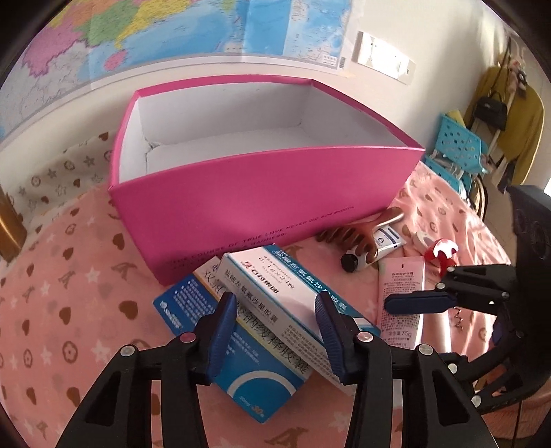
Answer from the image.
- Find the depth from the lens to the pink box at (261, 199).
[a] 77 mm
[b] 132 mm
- [b] 132 mm
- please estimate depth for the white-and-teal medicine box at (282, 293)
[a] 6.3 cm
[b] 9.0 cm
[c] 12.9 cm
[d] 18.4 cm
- [c] 12.9 cm
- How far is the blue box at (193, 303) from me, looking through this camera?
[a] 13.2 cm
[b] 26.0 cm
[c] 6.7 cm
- [a] 13.2 cm
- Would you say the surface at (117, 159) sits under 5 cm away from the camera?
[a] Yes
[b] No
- [b] No
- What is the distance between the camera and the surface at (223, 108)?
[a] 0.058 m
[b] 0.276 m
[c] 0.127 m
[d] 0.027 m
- [b] 0.276 m
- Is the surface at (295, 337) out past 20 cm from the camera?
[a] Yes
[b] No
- [b] No
